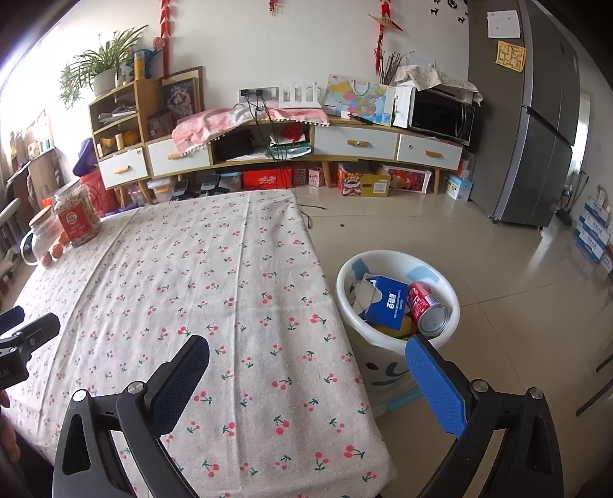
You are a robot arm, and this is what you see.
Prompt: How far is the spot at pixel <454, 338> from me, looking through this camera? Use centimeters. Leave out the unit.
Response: 59.0

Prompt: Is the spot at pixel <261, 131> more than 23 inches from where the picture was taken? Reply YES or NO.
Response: YES

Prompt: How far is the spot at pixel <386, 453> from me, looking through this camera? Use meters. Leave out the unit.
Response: 0.152

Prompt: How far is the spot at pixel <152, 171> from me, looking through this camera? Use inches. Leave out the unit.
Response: 41.4

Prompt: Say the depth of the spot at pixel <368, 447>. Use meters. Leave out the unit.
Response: 0.157

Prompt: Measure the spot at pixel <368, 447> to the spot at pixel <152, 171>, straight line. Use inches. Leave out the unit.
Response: 58.3

